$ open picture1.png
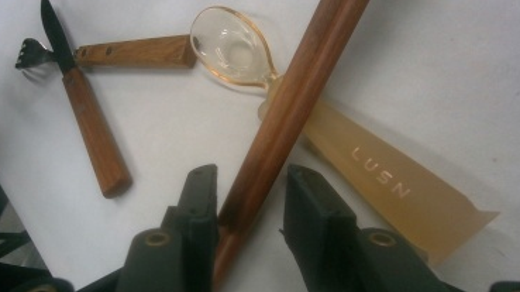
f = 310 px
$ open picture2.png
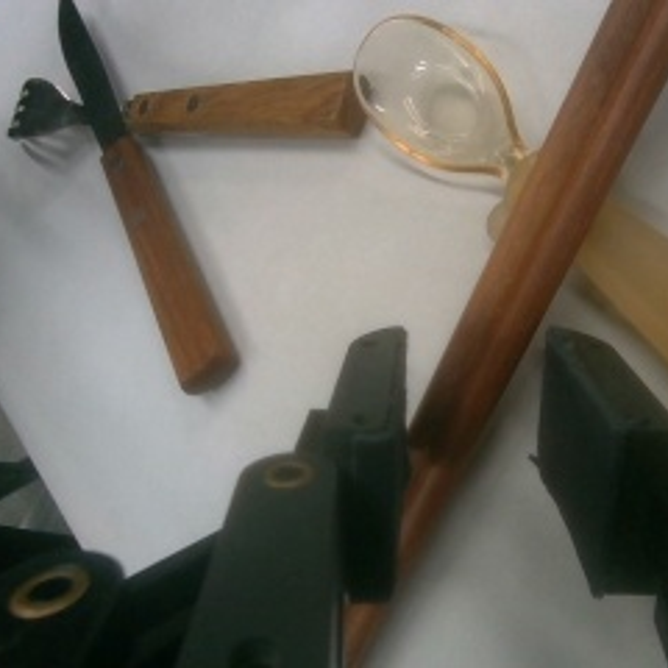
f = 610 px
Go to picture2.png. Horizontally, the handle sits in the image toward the left.
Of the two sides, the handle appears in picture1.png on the left.
